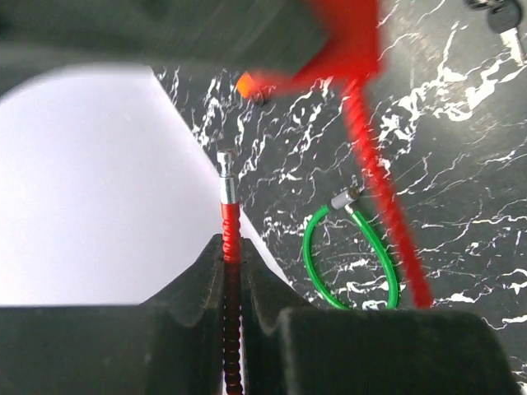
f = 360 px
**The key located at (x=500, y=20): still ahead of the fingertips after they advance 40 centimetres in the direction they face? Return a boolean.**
false

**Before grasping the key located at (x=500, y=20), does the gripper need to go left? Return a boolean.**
false

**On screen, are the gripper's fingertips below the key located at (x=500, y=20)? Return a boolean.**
true

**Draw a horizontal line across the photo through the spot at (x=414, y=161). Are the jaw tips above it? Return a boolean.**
false

